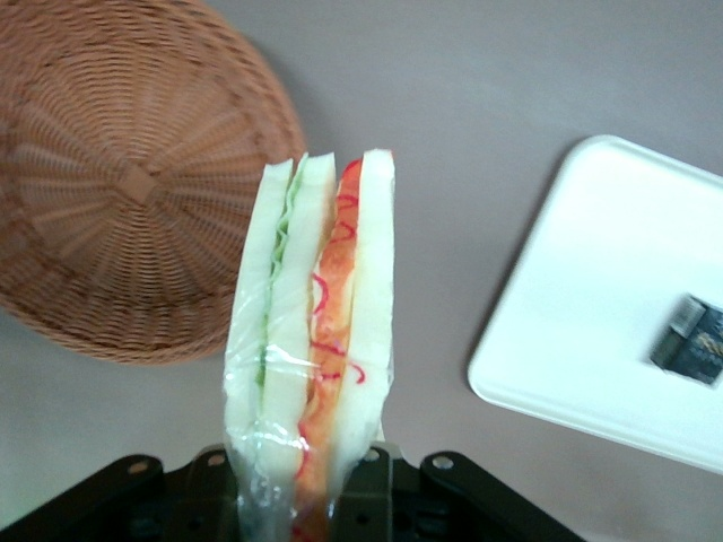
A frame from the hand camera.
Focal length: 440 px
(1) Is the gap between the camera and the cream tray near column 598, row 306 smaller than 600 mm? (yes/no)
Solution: Yes.
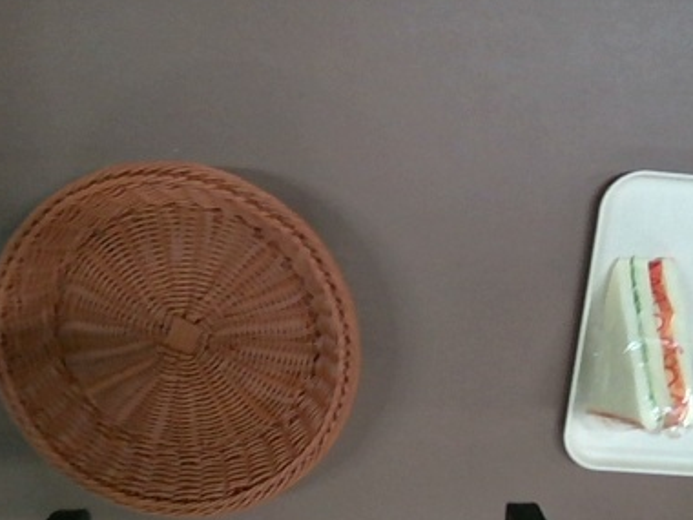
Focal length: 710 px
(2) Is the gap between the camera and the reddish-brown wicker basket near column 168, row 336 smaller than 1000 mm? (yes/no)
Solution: Yes.
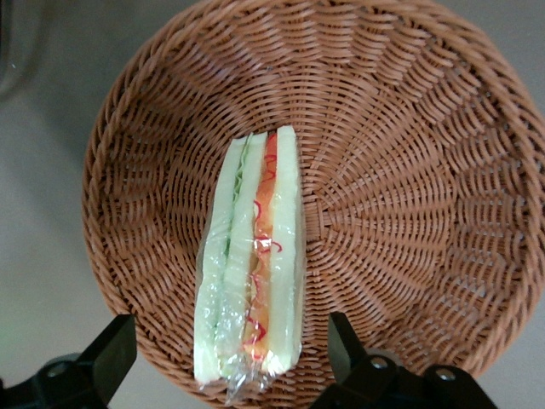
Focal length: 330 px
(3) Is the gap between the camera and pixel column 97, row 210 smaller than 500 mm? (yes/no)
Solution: Yes.
